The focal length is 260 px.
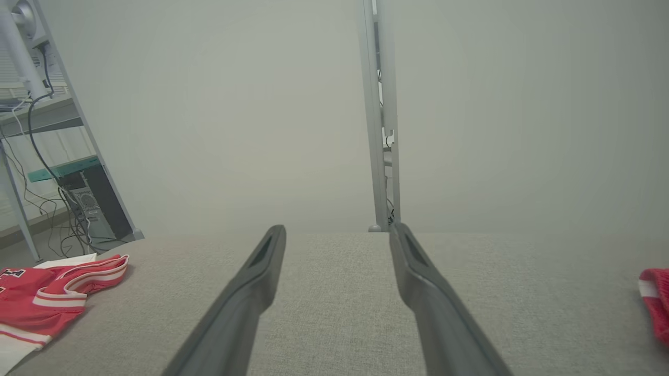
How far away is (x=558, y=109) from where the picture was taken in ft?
1.658

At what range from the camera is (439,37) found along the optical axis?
0.528 metres

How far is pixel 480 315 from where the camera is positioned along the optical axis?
231 mm

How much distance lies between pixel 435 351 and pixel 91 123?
3.325 ft

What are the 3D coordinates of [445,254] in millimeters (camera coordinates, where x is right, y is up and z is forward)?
(144, -89, 326)

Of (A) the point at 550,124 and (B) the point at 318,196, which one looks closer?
(A) the point at 550,124

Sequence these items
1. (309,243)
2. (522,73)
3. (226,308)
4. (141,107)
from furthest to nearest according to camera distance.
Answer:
1. (141,107)
2. (522,73)
3. (309,243)
4. (226,308)

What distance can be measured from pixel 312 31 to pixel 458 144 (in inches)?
16.68

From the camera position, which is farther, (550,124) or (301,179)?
(301,179)

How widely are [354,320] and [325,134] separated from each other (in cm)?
49.5

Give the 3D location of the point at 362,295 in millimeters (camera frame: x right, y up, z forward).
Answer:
(31, -117, 270)

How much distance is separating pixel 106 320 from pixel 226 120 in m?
0.512

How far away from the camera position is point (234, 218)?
796 millimetres

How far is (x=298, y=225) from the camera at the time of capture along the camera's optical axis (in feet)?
2.504

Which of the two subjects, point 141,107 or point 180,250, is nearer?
point 180,250

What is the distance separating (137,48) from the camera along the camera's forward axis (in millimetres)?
638

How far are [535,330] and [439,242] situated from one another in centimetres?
15.6

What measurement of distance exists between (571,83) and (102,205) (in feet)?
5.282

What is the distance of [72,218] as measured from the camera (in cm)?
106.9

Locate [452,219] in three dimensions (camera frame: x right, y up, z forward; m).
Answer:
(0.305, -0.087, 0.649)

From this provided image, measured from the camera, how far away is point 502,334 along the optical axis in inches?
8.21

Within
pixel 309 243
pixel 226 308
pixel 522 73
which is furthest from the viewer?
pixel 522 73

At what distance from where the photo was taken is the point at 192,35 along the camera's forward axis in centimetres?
61.7
